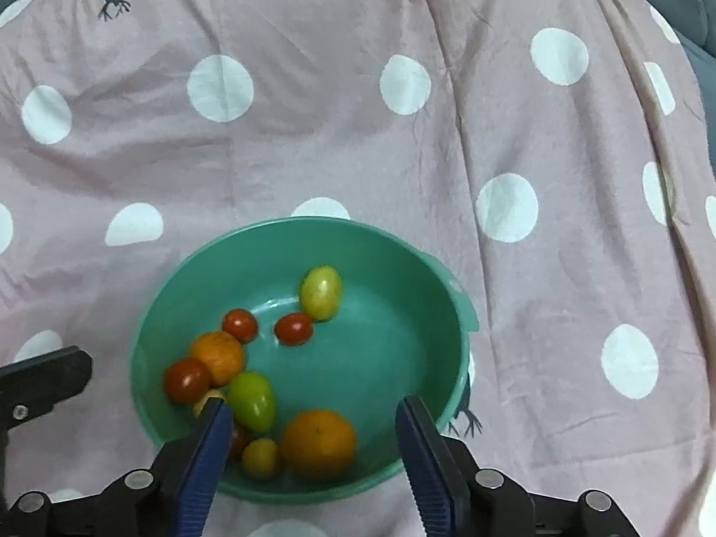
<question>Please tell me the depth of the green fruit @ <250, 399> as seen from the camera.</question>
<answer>Roughly 0.248 metres.</answer>
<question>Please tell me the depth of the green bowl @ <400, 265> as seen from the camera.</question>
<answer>Roughly 0.271 metres.</answer>
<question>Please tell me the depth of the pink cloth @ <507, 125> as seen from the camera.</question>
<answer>Roughly 0.328 metres.</answer>
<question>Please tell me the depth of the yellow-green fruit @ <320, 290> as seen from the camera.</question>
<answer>Roughly 0.295 metres.</answer>
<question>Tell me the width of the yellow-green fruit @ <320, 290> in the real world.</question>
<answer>Around 0.034 metres, I'd say.</answer>
